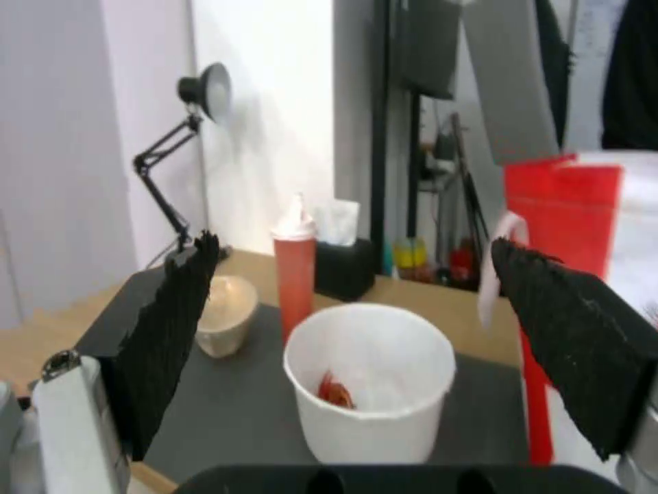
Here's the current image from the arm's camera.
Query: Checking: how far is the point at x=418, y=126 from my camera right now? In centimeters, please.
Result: 150.8
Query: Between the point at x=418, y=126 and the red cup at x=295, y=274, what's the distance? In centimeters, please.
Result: 111.5
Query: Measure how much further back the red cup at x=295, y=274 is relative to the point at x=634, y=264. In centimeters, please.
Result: 33.1
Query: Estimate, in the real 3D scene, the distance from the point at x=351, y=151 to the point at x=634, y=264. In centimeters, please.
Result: 86.4
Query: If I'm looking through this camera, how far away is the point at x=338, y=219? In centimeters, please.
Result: 89.0
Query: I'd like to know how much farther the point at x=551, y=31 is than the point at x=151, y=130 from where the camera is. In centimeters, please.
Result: 21.9
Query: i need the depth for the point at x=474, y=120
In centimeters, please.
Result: 276.0
